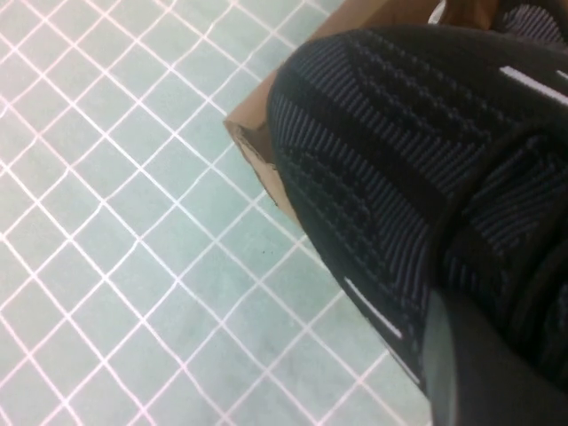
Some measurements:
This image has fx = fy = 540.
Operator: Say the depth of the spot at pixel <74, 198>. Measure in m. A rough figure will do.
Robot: 0.47 m
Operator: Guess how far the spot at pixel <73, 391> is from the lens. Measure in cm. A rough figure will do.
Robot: 41 cm
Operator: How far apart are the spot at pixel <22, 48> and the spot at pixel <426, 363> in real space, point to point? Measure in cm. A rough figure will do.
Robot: 55 cm
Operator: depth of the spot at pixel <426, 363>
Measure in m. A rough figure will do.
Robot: 0.12 m
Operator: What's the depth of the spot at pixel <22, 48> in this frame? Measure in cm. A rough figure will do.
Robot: 54 cm
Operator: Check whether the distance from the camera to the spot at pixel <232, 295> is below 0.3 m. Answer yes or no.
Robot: No
